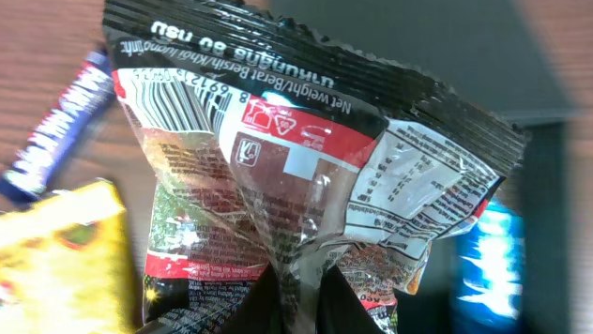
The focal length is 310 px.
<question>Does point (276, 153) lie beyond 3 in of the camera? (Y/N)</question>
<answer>Y</answer>
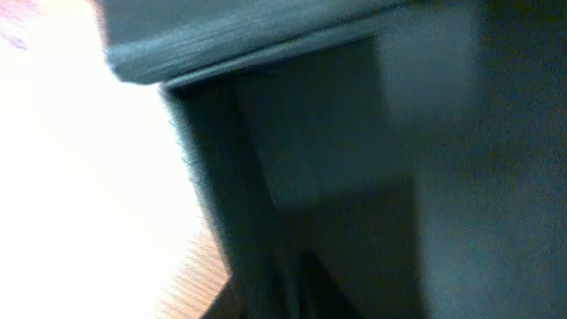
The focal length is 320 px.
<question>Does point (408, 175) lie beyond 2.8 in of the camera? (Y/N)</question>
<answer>Y</answer>
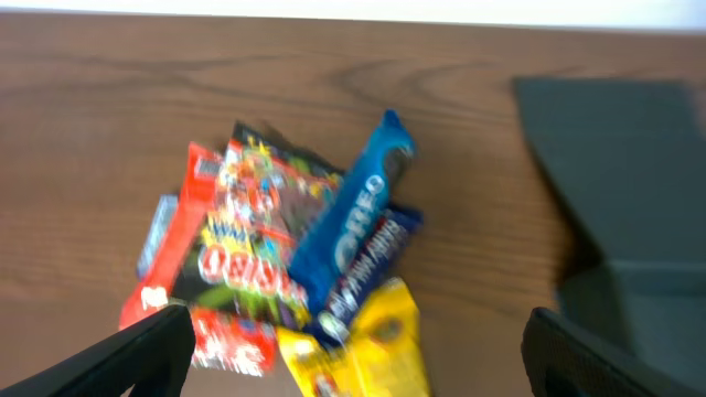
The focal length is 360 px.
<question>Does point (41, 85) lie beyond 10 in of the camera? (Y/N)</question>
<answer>Y</answer>
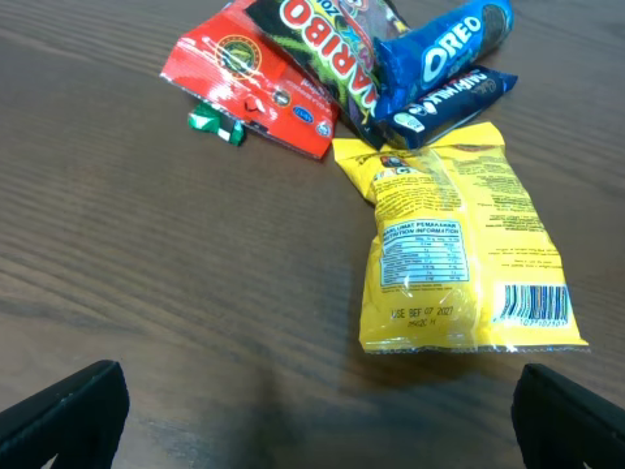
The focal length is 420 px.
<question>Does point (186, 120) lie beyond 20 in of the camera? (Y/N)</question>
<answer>N</answer>
